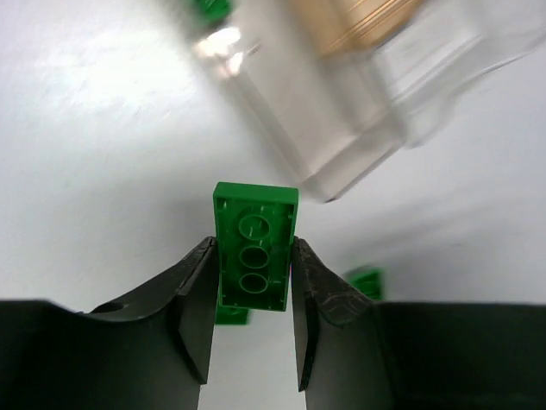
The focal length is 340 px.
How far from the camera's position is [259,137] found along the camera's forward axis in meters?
0.278

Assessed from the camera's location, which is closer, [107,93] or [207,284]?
[207,284]

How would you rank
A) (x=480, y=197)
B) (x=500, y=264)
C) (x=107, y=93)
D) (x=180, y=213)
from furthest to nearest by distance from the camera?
(x=500, y=264), (x=480, y=197), (x=180, y=213), (x=107, y=93)

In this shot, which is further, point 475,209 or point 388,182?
point 475,209

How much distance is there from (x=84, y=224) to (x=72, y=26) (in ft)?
0.450

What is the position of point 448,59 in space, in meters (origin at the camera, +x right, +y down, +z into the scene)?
(0.165, -0.136, 0.318)

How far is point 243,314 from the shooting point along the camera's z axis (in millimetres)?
287

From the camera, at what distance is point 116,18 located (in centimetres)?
22.9

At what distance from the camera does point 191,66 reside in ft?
0.823

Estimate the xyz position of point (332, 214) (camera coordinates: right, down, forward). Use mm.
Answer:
(55, 9, 316)

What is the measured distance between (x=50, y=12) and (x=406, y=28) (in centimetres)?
27.6

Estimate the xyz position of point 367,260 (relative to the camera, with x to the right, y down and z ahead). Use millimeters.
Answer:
(95, 55, 340)

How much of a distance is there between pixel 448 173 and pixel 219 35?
0.257 metres

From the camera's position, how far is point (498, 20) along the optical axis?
0.326 metres

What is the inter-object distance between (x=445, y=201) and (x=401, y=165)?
0.071 meters

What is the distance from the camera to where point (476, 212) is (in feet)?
1.220

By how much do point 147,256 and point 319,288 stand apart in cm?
21.6

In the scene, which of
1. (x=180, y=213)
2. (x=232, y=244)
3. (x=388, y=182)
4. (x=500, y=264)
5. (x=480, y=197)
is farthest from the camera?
(x=500, y=264)

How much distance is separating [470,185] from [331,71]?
200 millimetres

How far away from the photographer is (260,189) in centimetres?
13.2

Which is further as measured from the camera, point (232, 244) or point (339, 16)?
point (339, 16)

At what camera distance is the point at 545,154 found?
0.386 metres

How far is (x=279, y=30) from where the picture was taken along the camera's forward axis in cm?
26.4
